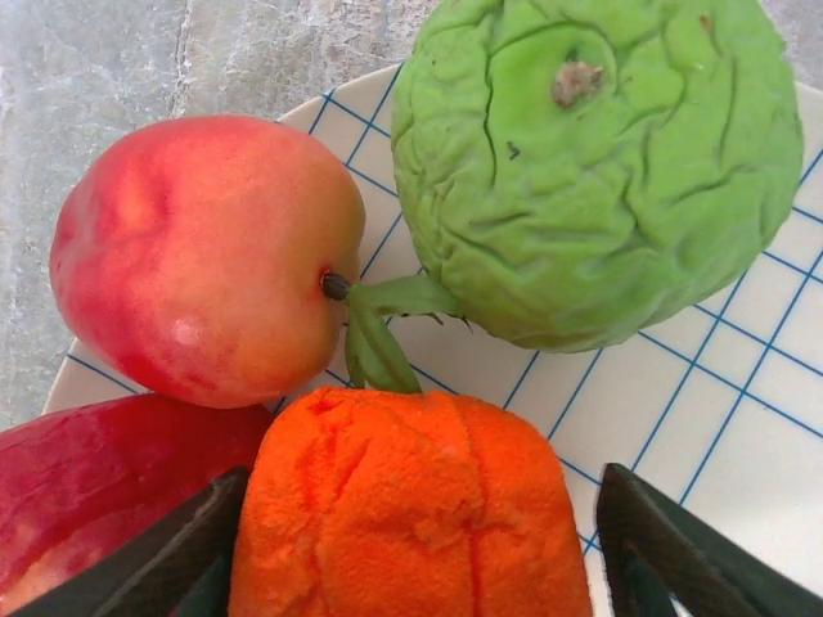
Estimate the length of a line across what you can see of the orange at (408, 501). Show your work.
True size ≈ 4.5 cm
Edge pixels: (244, 501), (570, 501)
Apparent size = 570 - 244 = 326 px
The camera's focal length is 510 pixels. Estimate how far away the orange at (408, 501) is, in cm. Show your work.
Depth = focal length * true size / apparent size = 510 * 4.5 / 326 = 7.0 cm
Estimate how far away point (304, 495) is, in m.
0.066
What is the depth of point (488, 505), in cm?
6.5
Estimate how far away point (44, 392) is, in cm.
14.2
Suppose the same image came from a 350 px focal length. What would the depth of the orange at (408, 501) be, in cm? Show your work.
Depth = focal length * true size / apparent size = 350 * 4.5 / 326 = 4.8 cm
